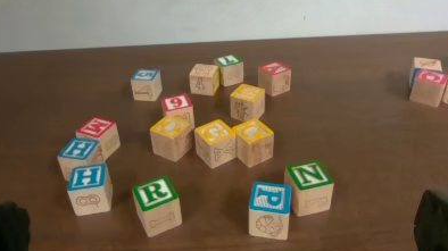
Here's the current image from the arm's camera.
Question: In the approach direction, what's the distance between the fingertips and the green-faced cube located at (x=307, y=177) in mm? Roughly is fine. Return JSON.
Answer: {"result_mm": 167}

Question: Do we move right or left to line up with the green-faced cube located at (x=307, y=177)? Return JSON.
Answer: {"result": "right"}

